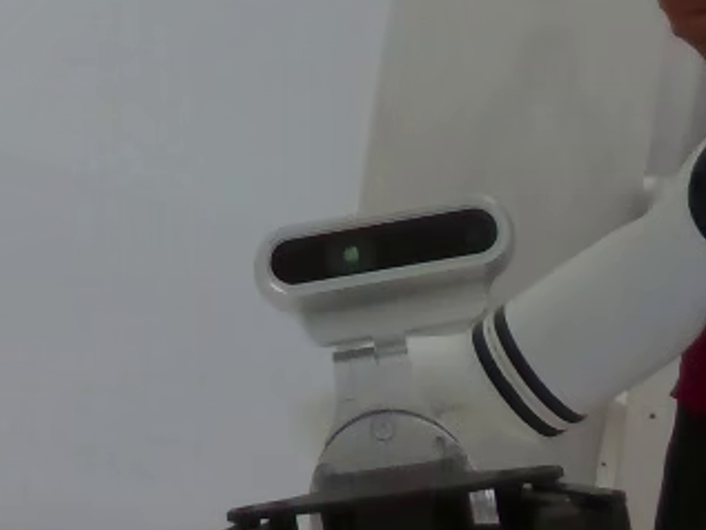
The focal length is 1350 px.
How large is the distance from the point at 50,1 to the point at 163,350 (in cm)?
24.9

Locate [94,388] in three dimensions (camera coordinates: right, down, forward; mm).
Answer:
(-174, 84, 913)

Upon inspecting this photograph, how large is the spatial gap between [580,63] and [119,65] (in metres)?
1.04

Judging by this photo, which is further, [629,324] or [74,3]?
[74,3]

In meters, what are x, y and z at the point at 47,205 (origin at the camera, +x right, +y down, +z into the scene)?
(-0.206, -0.039, 0.902)

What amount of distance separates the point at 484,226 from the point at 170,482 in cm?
40.5

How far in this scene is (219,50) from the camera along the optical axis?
2.953ft

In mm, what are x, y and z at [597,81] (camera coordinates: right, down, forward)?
(321, -244, 1829)

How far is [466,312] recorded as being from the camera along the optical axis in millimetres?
615

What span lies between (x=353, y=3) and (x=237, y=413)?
0.29 meters

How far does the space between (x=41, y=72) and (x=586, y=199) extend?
1.09 m

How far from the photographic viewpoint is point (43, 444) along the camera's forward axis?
91.2 centimetres

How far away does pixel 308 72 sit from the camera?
90.7cm

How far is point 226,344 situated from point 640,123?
1072 millimetres

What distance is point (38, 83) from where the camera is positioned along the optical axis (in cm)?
89.3

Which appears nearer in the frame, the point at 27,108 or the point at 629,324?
the point at 629,324

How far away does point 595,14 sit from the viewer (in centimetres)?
181.4

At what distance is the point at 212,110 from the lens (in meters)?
0.90

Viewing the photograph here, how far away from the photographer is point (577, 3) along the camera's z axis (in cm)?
180.6

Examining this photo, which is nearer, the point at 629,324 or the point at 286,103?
the point at 629,324

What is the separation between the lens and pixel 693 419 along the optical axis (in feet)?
3.78
